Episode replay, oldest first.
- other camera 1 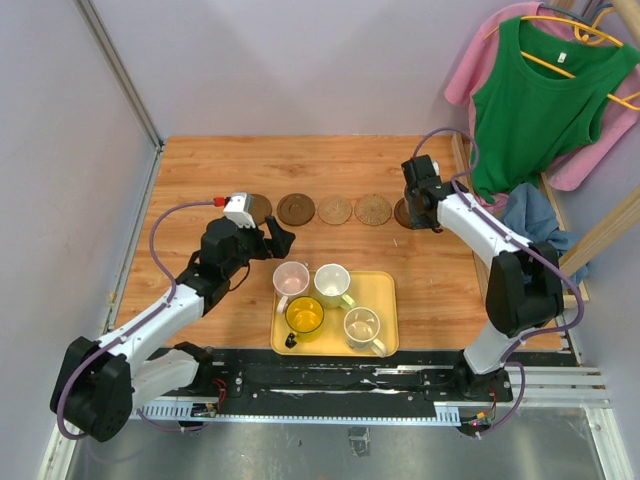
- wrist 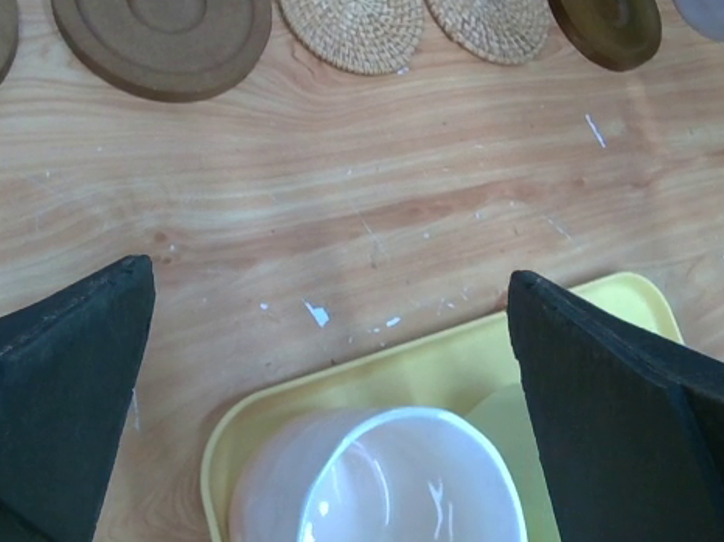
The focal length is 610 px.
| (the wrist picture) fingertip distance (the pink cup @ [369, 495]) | 165 mm |
